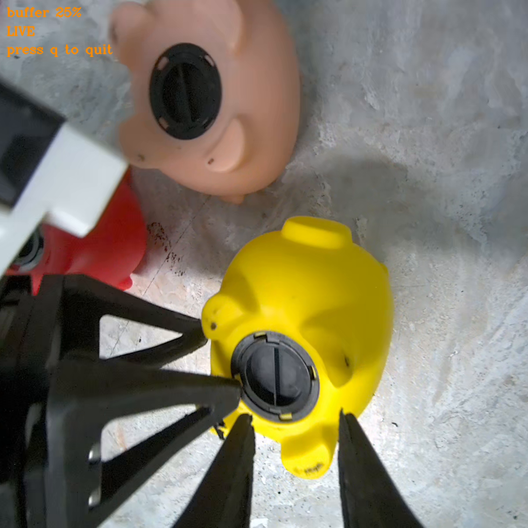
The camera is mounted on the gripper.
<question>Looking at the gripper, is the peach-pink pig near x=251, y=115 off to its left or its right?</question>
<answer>Left.</answer>
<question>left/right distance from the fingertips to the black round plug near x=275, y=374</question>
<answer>Left: 0.8cm.</answer>
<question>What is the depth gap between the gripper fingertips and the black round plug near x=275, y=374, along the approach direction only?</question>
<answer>About 4.6cm.</answer>
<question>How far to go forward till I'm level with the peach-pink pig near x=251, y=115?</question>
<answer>About 10.7cm.</answer>
